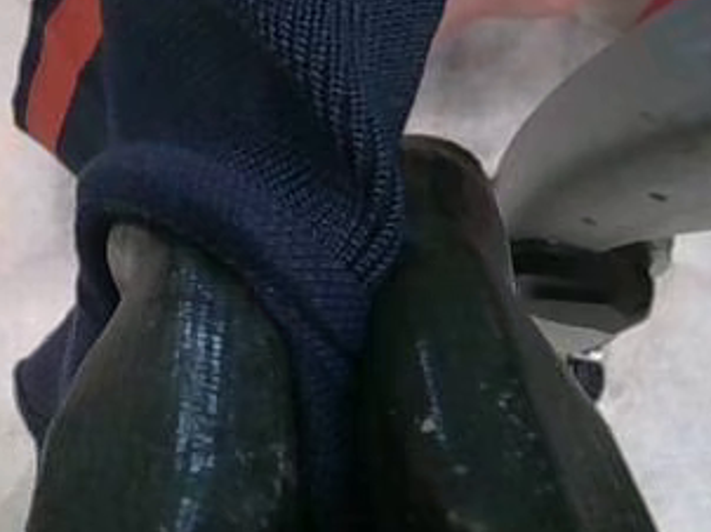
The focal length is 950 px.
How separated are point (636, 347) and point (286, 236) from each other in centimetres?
80.1

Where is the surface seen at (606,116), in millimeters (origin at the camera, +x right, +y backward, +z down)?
(92, -364, -56)

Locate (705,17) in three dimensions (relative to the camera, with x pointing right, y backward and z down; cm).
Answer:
(11.5, -32.4, -8.3)

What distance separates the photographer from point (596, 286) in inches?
17.12

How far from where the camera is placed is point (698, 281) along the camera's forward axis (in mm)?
858

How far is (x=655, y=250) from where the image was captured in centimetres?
46.3

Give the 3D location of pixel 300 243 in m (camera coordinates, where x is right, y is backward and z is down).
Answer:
(-0.004, -0.068, -0.002)

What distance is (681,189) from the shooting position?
0.357 m

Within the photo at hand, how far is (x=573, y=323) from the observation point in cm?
45.9

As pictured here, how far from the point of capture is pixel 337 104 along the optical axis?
0.073 metres

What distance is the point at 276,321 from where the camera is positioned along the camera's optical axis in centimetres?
6.6

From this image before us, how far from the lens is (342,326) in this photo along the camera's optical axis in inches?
2.62

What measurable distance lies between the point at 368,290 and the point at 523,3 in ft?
2.391

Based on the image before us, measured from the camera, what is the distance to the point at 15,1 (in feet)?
2.726
